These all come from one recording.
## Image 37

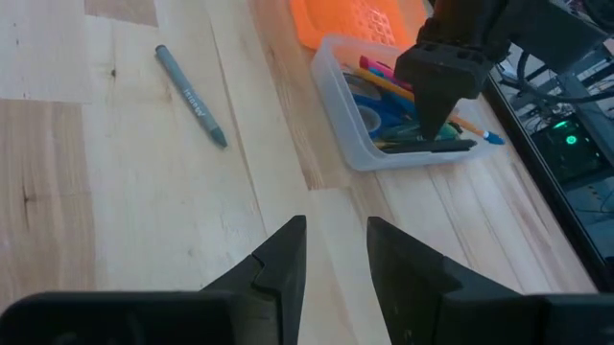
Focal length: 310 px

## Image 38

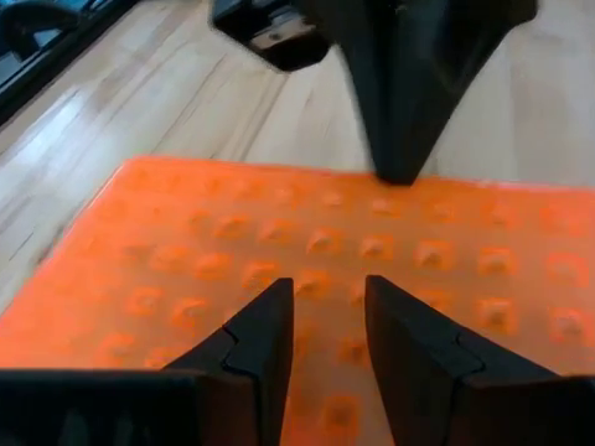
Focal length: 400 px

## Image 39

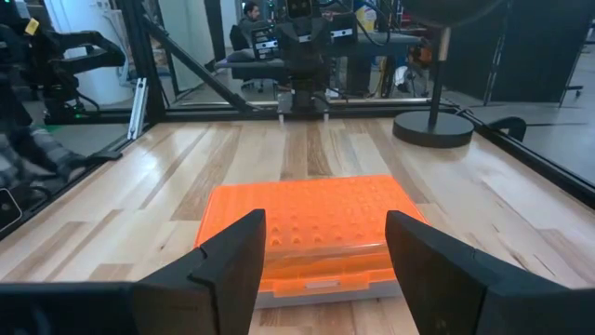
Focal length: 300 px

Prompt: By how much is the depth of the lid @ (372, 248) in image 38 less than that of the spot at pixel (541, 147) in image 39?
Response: 234.7 cm

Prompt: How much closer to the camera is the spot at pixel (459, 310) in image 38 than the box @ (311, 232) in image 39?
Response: 13.6 cm

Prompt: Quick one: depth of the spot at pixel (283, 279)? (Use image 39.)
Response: 24.9 cm

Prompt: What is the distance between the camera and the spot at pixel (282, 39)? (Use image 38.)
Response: 19.1 cm

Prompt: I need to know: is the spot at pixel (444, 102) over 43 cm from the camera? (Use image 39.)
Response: Yes

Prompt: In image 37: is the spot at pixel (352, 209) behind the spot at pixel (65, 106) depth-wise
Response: Yes

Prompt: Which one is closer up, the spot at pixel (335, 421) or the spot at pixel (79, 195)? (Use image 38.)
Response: The spot at pixel (335, 421)

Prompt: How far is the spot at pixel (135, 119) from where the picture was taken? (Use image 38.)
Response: 32.0 cm

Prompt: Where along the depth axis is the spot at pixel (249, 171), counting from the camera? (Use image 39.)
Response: 49.5 cm

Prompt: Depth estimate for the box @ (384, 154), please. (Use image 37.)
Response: 25.4 cm

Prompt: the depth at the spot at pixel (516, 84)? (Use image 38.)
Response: 26.1 cm

